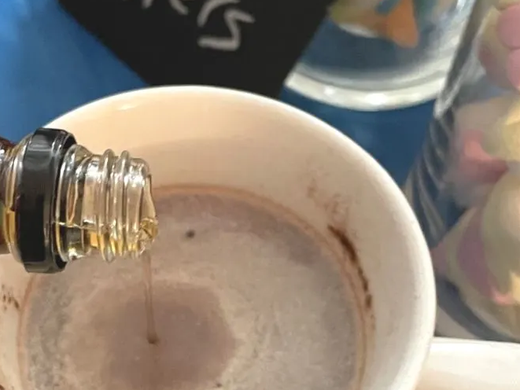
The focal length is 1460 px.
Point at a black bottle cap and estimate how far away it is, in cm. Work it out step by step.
Position in the image: (41, 200)
Edges: (35, 273), (46, 127)
Span in pixels = sqrt((46 - 35)^2 + (273 - 127)^2) = 146 px
Physical span: about 2.5 cm
Distance = focal length * physical span / span in pixels = 1460 * 2.5 / 146 = 25.0 cm
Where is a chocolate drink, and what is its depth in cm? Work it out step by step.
Position in the image: (200, 343)
Edges: (25, 380), (362, 300)
Span in pixels = sqrt((362 - 25)^2 + (380 - 300)^2) = 346 px
Physical span: about 7.4 cm
Distance = focal length * physical span / span in pixels = 1460 * 7.4 / 346 = 31.2 cm
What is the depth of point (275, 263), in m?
0.327
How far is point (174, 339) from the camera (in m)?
0.316
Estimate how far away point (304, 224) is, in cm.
32.6
